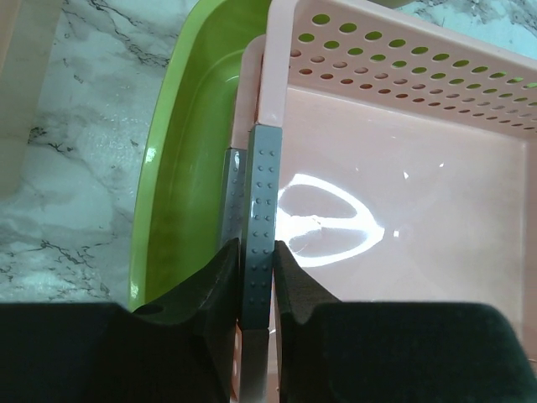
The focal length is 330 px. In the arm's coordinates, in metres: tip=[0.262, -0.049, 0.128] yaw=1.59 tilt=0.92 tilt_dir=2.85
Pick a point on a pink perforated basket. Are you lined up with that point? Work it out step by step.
Pink perforated basket: pixel (407, 117)
Where the gripper would land, going straight down: (212, 229)
Gap right in the image: about 0.148 m
Gap up in the image: about 0.087 m
Image right, in the arm's axes = (cos(yaw), sin(yaw)) = (cos(1.59), sin(1.59)) = (-0.019, 1.000)
Image up, in the arm's axes = (-sin(yaw), cos(yaw)) = (-1.000, -0.019)
Move = gap right * image right + gap up * image up = 0.148 * (-0.019, 1.000) + 0.087 * (-1.000, -0.019) = (-0.090, 0.146) m
Goal = tip + move = (0.262, -0.049) + (-0.090, 0.146) = (0.172, 0.097) m
Distance to move = sqrt((-0.090)^2 + 0.146^2) = 0.172 m
Lined up (within 0.02 m)? 0.172 >= 0.02, so no
